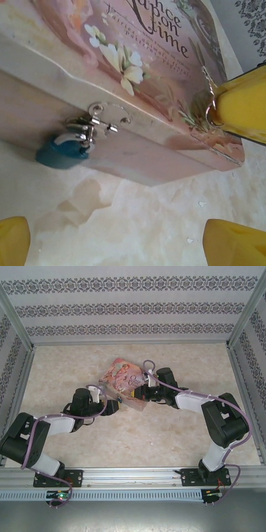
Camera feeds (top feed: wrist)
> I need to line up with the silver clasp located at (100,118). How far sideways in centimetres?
0.8 to the left
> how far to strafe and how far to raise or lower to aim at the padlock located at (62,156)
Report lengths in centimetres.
3.0 to the left, 0.9 up
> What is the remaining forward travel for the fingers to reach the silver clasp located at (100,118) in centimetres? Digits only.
3.5
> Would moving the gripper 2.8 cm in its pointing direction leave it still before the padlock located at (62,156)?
yep
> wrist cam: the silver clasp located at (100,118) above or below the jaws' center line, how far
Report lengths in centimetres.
3.5 up
